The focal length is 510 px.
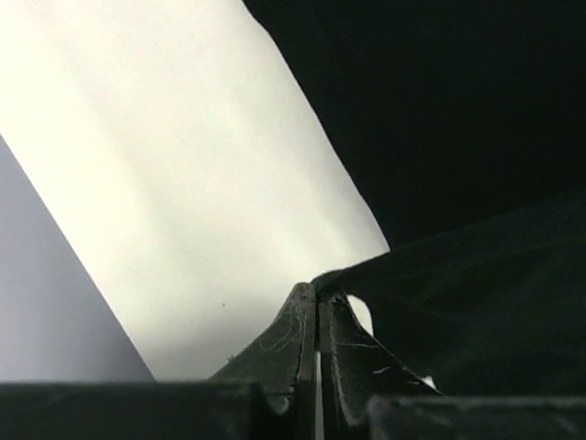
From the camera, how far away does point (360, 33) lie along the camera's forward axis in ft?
0.541

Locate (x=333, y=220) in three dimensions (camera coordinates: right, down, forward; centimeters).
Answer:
(1.6, 0.0, 20.4)

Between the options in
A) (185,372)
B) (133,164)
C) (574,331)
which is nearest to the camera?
(574,331)

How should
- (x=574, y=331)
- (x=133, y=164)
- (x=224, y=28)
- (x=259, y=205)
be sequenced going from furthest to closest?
(x=133, y=164)
(x=259, y=205)
(x=224, y=28)
(x=574, y=331)

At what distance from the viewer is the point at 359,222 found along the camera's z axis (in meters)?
0.198

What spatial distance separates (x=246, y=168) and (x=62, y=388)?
18.3 cm

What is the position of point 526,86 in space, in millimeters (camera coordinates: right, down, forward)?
(68, -39, 147)

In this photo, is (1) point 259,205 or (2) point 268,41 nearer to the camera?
(2) point 268,41

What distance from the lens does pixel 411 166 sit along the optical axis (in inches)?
6.92

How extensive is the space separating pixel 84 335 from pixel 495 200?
30.5cm

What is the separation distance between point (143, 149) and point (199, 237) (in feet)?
0.159

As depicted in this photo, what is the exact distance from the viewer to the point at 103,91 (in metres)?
0.241

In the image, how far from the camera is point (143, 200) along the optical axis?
0.260 meters

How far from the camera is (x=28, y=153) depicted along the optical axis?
29.5cm

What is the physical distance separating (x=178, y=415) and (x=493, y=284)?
160 millimetres

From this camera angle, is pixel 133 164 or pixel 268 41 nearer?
pixel 268 41

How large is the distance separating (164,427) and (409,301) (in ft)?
0.542

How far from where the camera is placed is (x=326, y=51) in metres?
0.174

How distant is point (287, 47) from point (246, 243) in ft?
0.298

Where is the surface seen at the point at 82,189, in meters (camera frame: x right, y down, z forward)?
(-0.114, -0.016, 0.284)

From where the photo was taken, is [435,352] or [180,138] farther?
[180,138]

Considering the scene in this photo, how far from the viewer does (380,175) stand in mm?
183

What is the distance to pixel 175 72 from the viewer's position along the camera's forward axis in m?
0.214
